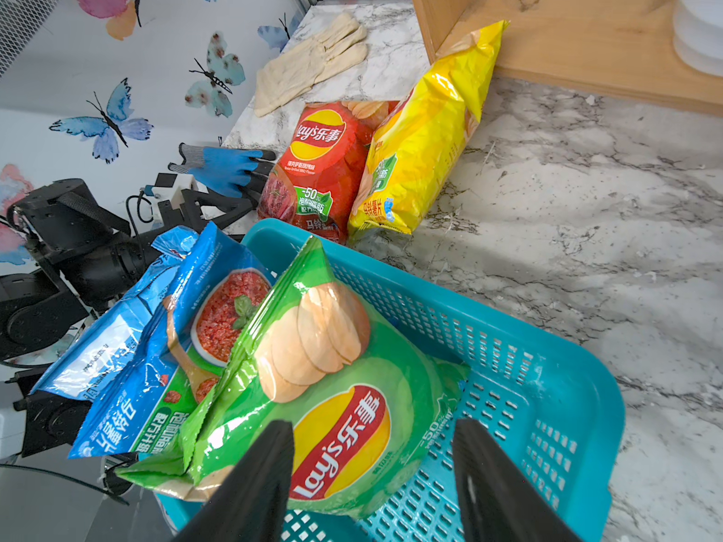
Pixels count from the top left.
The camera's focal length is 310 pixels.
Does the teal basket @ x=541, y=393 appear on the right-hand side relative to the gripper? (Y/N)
Y

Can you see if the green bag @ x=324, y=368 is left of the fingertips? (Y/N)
Y

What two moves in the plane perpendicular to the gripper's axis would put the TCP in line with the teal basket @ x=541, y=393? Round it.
14 centimeters right, 11 centimeters down

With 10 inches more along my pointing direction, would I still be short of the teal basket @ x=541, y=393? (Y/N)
N

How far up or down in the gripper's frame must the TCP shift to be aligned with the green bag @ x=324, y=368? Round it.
4 centimeters down

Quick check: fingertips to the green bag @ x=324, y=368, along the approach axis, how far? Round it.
Roughly 6 centimeters

